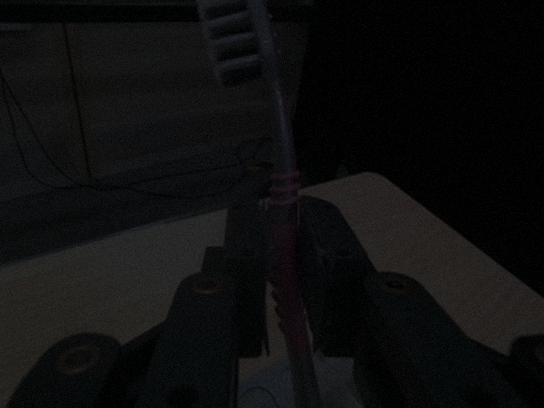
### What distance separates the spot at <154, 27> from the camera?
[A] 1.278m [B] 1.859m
[A]

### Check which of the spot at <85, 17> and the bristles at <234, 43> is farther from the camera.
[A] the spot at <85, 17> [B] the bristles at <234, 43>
[A]

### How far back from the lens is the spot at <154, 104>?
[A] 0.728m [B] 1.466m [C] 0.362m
[B]

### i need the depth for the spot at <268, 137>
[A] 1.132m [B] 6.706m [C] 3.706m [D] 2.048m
[D]

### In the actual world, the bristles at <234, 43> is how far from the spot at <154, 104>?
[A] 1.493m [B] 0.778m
[A]

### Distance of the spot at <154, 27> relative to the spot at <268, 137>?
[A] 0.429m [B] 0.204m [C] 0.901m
[C]

